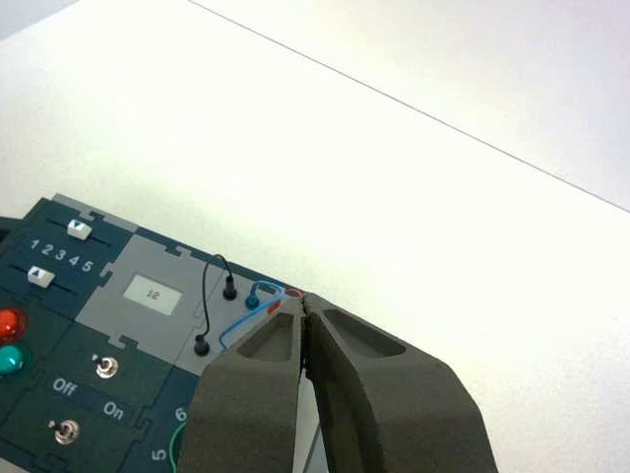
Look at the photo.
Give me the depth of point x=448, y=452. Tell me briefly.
About 7.2 centimeters.

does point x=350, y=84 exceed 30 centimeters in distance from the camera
Yes

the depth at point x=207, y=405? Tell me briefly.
About 7.0 centimeters.

